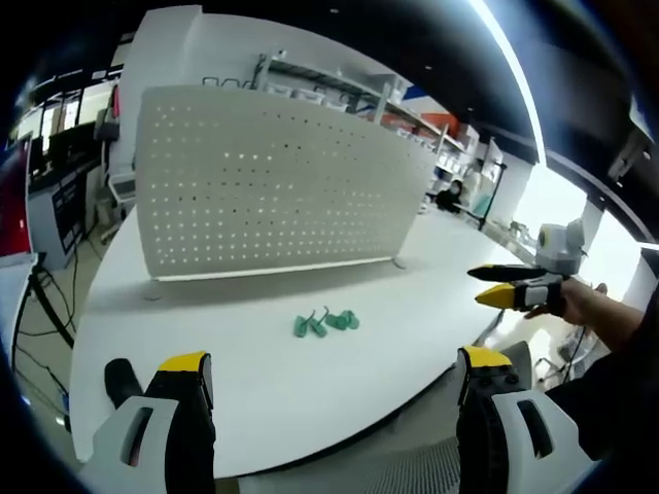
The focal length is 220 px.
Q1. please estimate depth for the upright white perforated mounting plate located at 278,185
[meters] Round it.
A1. 0.39 m.

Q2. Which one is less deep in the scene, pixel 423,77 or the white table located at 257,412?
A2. The white table located at 257,412.

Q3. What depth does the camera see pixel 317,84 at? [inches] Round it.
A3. 88 in.

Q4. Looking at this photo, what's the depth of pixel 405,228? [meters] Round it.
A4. 0.66 m.

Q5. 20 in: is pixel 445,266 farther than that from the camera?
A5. Yes.

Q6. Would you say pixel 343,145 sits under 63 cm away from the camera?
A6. Yes.

